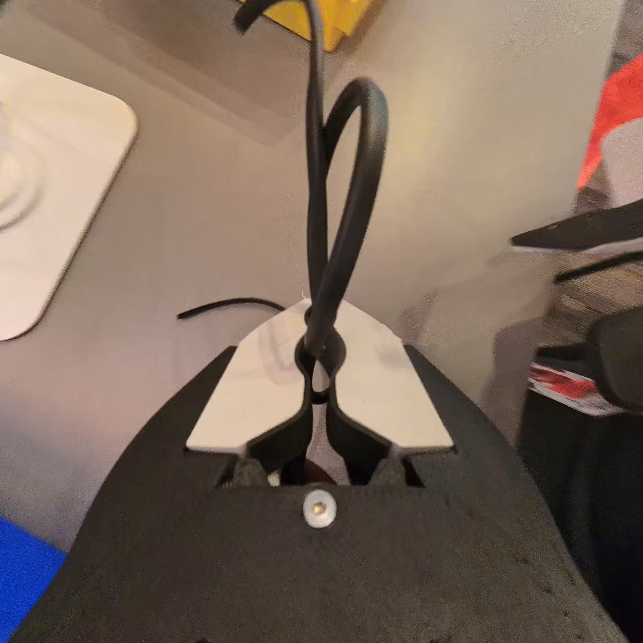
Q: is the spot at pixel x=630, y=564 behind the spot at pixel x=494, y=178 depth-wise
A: Nope
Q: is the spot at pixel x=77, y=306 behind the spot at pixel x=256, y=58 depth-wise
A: Nope
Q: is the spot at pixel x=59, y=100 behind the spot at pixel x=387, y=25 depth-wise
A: Nope
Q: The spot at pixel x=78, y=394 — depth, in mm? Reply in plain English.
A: The depth at the spot at pixel x=78, y=394 is 207 mm.
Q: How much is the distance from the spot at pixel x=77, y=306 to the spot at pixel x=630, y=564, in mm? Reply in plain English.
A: The straight-line distance between the spot at pixel x=77, y=306 and the spot at pixel x=630, y=564 is 457 mm.
